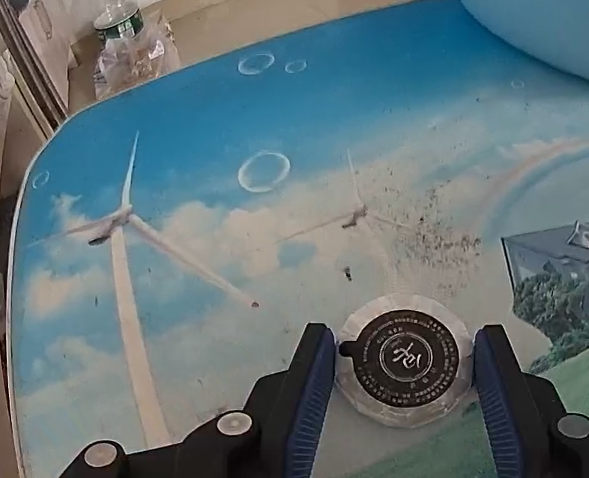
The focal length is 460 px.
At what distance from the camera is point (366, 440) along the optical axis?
0.375 ft

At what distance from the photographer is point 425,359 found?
11.8 cm

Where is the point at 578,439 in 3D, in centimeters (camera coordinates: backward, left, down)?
(-6.3, -4.7, 3.6)

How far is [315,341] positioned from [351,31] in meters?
0.187

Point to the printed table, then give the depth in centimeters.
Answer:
[264,137], 19.1 centimeters

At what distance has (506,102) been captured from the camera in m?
0.181

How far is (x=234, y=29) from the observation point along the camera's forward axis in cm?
130.9

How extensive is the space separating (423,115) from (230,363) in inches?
4.96

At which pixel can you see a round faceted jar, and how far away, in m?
[404, 367], 0.118 m

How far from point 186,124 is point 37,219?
0.085m

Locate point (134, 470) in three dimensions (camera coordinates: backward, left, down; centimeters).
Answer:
(-7.5, 3.2, 4.3)

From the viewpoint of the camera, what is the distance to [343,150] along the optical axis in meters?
0.179

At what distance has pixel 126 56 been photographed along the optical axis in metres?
1.193

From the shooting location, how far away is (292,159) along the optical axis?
18.1cm

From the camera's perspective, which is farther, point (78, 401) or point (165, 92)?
point (165, 92)

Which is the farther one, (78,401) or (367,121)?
(367,121)

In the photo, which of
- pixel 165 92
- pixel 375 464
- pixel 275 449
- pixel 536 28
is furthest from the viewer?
pixel 165 92

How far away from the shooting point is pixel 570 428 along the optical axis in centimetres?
6.7

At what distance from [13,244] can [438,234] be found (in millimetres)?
184
